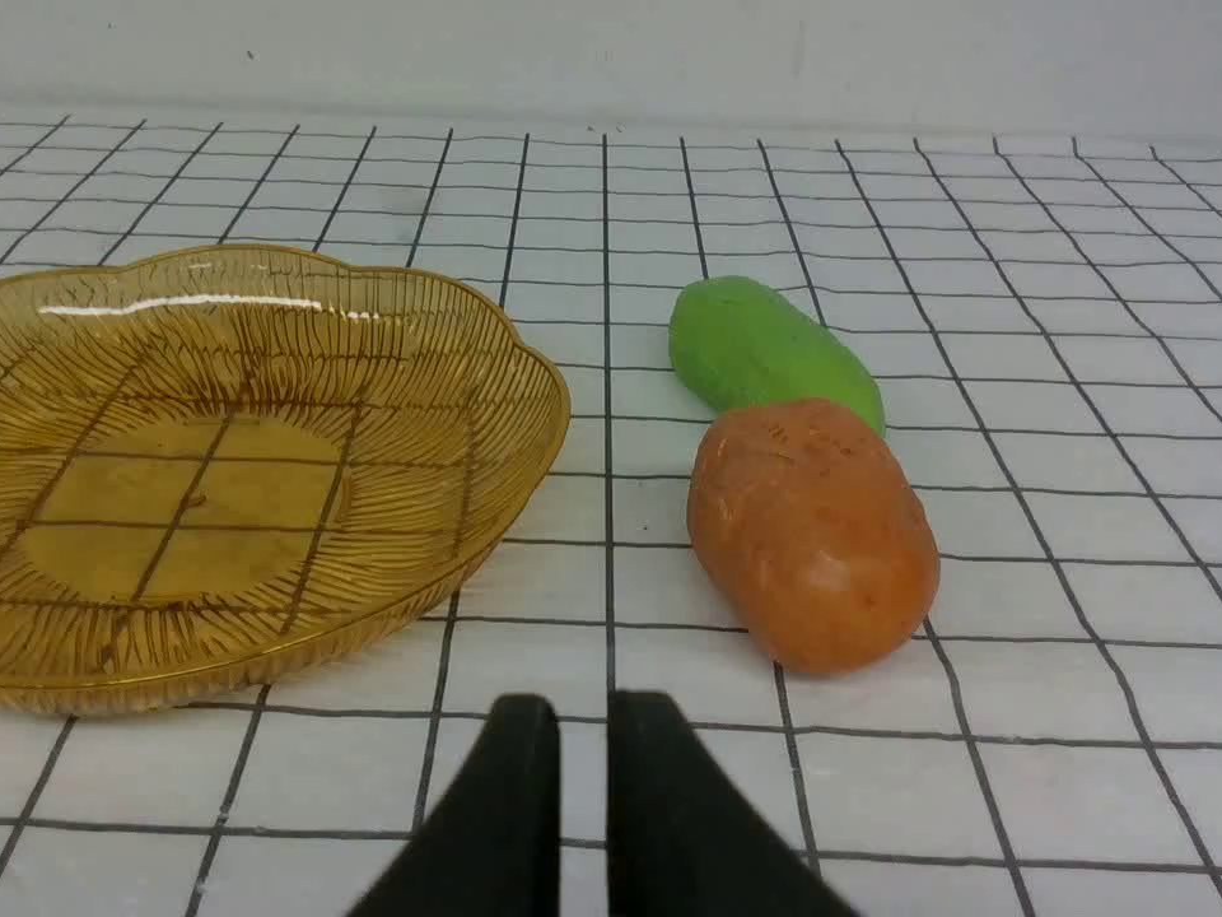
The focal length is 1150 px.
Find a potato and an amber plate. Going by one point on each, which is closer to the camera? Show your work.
Potato: pixel (815, 549), depth ~ 30.2 cm
Amber plate: pixel (164, 466), depth ~ 41.2 cm
Comparison: 30.2 < 41.2
Answer: potato
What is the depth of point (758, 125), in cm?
74.5
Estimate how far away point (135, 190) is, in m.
0.63
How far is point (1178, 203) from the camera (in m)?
0.66
